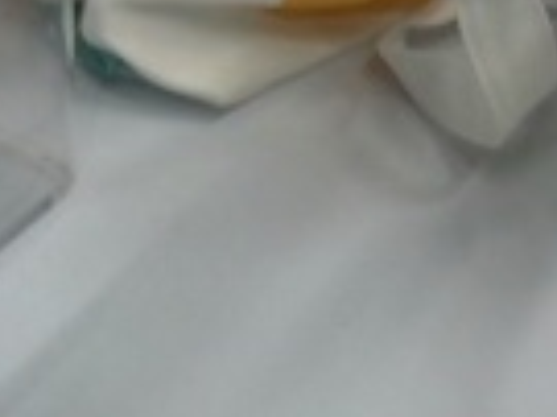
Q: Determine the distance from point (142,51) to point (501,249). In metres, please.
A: 0.126 metres
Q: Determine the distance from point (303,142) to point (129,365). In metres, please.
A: 0.108 metres
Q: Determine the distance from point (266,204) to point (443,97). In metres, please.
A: 0.077 metres
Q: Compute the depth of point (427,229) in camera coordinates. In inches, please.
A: 10.7 inches
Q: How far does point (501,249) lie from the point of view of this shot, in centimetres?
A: 27.0 centimetres
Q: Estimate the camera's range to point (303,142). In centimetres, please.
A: 29.5 centimetres
